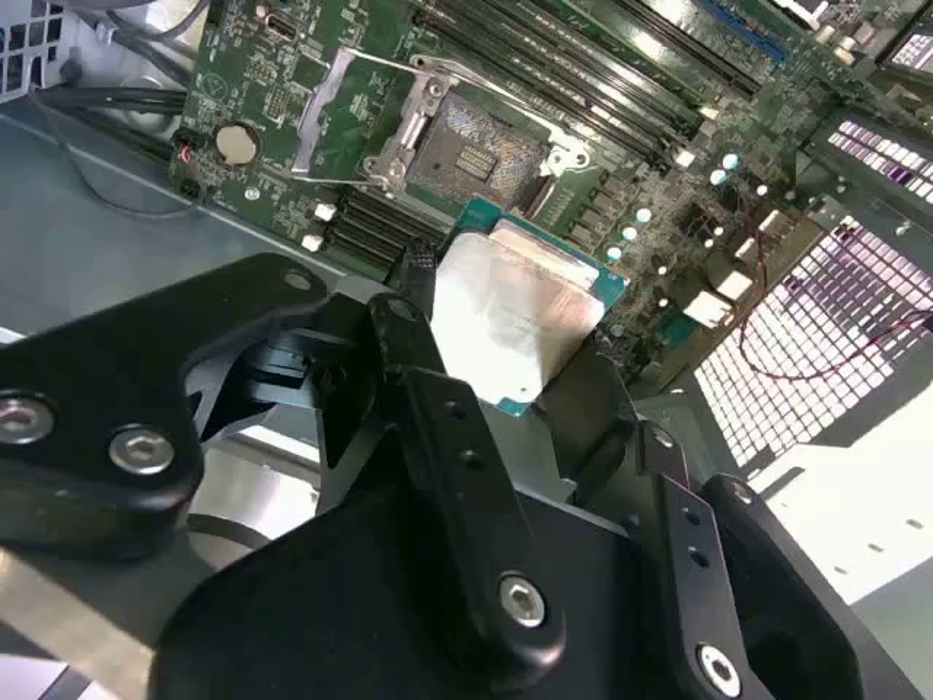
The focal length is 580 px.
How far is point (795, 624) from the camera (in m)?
0.092
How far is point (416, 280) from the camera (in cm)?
13.1
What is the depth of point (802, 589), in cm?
9.4
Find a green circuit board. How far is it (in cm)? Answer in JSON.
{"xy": [665, 88], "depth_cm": 27.8}
